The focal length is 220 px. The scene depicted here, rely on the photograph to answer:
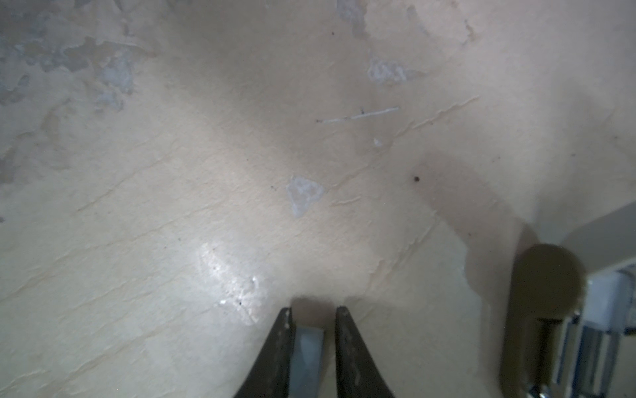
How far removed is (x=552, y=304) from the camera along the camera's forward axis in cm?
8.2

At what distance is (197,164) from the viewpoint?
0.351 ft

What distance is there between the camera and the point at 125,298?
0.10m

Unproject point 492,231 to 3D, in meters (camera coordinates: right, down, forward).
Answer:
(0.080, 0.015, 0.101)

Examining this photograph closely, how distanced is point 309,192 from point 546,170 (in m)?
0.11

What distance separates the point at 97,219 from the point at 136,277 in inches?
1.27

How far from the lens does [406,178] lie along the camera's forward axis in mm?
104

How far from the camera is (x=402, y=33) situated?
4.42 inches

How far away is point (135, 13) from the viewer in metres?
0.12

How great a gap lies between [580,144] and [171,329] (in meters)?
0.20

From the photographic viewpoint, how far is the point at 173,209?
0.344 feet

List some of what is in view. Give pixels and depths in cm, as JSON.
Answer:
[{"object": "staple strip", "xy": [308, 347], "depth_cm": 9.4}]

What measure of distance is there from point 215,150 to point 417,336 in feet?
0.40

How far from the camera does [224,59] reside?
0.11 m

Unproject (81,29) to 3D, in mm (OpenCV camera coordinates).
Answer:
(-121, -81, 116)
